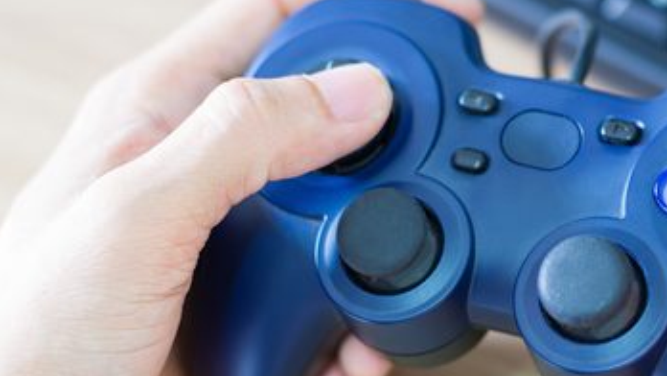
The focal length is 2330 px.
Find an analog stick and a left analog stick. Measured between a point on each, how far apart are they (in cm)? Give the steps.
Analog stick: at (591, 288), depth ≈ 47.4 cm
Left analog stick: at (388, 240), depth ≈ 48.7 cm
Gap in the image plane ≈ 4.3 cm
Depth gap = 48.7 − 47.4 = 1.3 cm
Distance = √(gap in the image plane² + depth gap²) = √(4.3² + 1.3²) = 4.5 cm
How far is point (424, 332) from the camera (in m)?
0.492
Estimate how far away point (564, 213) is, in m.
0.494
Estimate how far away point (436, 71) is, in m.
0.515
